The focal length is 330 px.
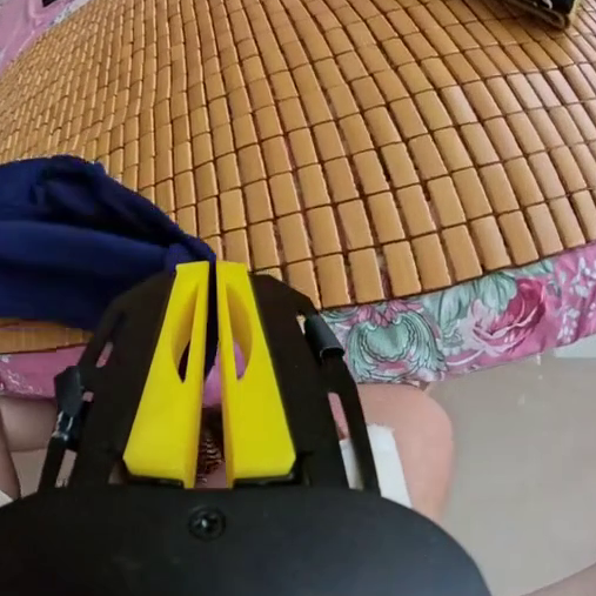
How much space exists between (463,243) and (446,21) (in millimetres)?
248

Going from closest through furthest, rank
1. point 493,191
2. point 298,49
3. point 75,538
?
point 75,538
point 493,191
point 298,49

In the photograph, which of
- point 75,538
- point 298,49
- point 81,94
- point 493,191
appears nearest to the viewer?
point 75,538

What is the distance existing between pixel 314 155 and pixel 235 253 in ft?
0.365

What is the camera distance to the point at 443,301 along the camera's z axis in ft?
0.800

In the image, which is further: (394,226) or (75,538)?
(394,226)

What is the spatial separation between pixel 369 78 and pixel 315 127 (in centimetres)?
7.7

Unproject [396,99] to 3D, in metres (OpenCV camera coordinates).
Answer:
(0.100, -0.174, 0.268)

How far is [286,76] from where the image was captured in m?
0.297

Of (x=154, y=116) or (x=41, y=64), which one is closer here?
(x=154, y=116)

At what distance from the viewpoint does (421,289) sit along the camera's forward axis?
24.4cm

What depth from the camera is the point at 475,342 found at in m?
0.251

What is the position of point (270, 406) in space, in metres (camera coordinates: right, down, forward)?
(-0.005, 0.024, 0.072)

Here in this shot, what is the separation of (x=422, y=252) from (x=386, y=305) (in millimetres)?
48

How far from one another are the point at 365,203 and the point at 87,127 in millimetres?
418

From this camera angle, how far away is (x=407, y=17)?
0.904 ft

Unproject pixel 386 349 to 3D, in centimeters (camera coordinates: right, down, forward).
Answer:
(6.8, 4.0, 25.5)

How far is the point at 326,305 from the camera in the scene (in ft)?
0.840

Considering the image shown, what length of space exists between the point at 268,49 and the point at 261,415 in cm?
38.3

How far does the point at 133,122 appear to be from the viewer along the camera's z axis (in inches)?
13.69

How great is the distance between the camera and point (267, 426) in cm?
6.9

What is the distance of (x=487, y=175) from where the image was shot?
0.795 feet

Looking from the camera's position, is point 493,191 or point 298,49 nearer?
point 493,191
